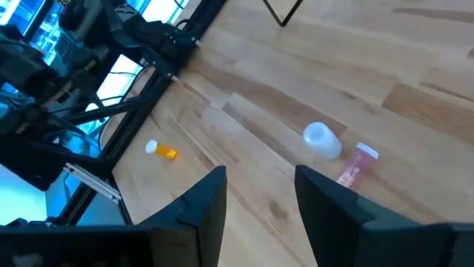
[request] Give the vector from the gripper fingertips to the white bottle in cm, in the camera frame with x right, y up, z backward.
[reply] (8.3, 1.1, -17.1)
